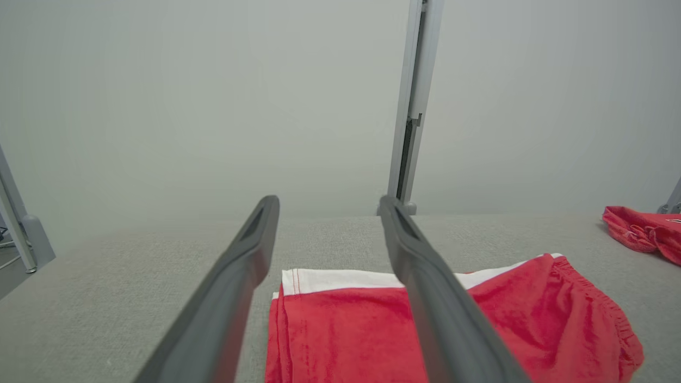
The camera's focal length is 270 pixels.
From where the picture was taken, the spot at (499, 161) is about 78.7cm away.
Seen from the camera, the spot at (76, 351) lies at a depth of 21.8cm.
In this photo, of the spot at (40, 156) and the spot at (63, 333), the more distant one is the spot at (40, 156).
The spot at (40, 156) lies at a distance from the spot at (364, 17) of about 87.4cm.
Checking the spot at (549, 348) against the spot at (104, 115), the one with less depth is the spot at (549, 348).
